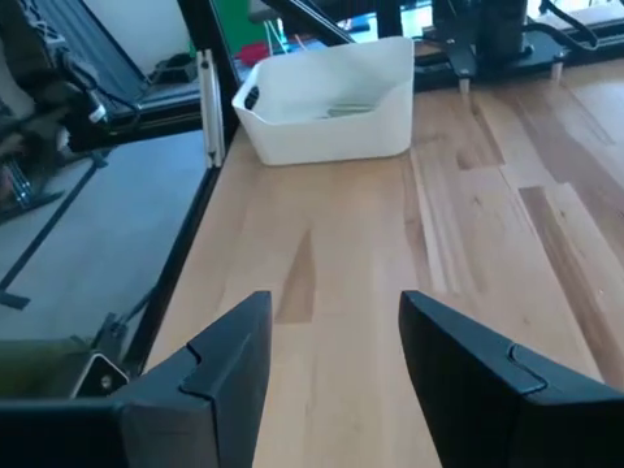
1. I wonder if point (433, 154) is further away from the camera than point (362, 407). Return a boolean.
true
2. farther from camera: point (425, 135) or point (315, 421)?
Point (425, 135) sits farther back.
3. which is nearer, point (206, 319) or point (20, 198)
Point (206, 319) is closer.
4. Depth reading at point (364, 220)?
I'd say 402 millimeters.
